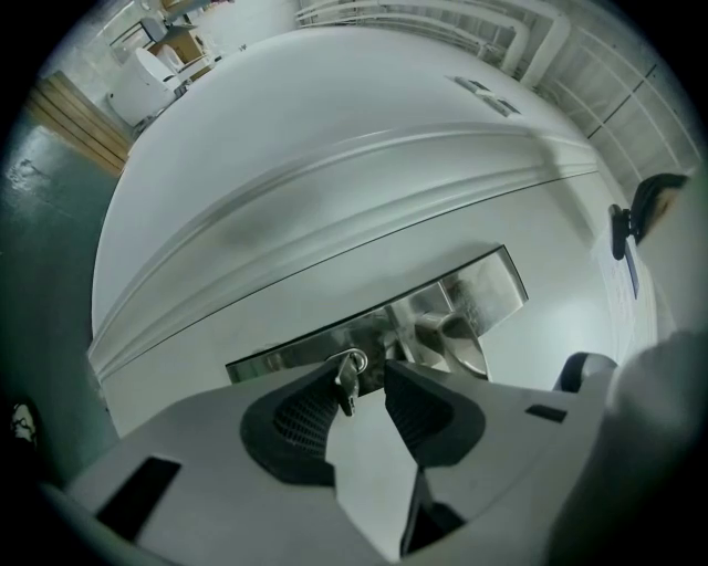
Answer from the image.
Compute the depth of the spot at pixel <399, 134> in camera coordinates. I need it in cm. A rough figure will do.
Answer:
15 centimeters, roughly.
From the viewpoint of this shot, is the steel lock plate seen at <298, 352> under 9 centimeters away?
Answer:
Nope.
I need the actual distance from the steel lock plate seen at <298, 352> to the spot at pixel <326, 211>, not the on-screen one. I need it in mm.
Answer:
Around 132 millimeters, point to point.
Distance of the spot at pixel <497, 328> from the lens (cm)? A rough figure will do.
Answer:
The depth is 14 centimeters.
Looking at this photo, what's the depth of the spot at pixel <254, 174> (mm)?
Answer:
I'd estimate 176 millimeters.
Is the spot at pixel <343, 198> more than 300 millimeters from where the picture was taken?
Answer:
Nope.
